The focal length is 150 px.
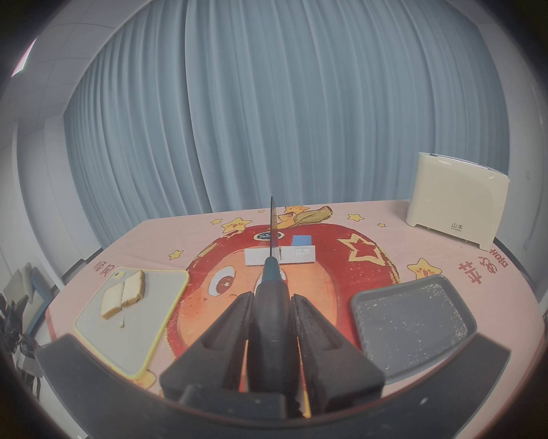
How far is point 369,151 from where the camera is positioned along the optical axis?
2.460 feet

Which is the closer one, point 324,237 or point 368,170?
point 324,237

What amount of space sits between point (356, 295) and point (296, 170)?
809mm

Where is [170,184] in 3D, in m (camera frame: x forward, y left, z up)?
(1.033, 0.826, 0.288)

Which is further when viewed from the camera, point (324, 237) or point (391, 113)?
point (391, 113)

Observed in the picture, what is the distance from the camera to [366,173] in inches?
31.86

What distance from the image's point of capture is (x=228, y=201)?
1.038m

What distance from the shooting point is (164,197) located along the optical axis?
109.0 centimetres

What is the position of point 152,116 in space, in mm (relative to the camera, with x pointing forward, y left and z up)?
(778, 917, 785)

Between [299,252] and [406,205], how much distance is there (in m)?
0.394

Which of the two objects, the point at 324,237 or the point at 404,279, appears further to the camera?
the point at 324,237

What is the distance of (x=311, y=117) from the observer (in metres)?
0.713

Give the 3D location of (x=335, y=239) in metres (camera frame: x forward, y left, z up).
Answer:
(0.278, -0.122, -0.040)

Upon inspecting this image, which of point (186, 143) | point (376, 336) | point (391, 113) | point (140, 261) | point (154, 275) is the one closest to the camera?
point (376, 336)

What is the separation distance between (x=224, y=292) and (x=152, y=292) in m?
0.141

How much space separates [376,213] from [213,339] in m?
0.426

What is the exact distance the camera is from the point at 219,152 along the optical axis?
89.4cm

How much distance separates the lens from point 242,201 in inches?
39.55

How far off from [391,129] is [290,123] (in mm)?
626

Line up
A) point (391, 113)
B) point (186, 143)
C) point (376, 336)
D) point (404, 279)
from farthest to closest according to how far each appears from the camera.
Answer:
point (186, 143), point (391, 113), point (404, 279), point (376, 336)

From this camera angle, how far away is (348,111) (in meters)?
0.672

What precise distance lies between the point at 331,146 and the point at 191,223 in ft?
2.652

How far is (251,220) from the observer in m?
0.413
